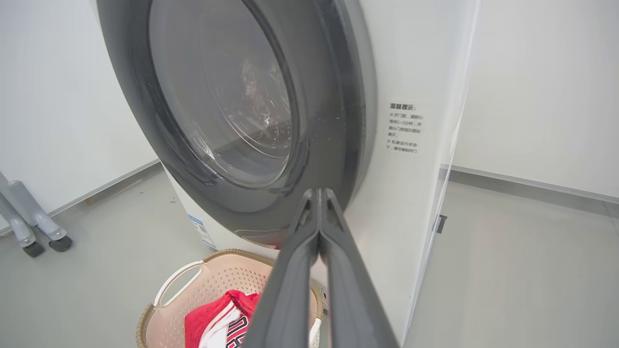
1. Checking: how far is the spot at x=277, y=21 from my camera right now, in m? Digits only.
0.194
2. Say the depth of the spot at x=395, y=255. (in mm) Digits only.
318
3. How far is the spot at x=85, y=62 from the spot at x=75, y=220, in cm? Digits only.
62.1
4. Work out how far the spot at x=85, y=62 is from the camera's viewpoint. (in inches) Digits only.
32.7
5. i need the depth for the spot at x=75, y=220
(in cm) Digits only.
94.8
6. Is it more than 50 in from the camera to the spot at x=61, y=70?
no
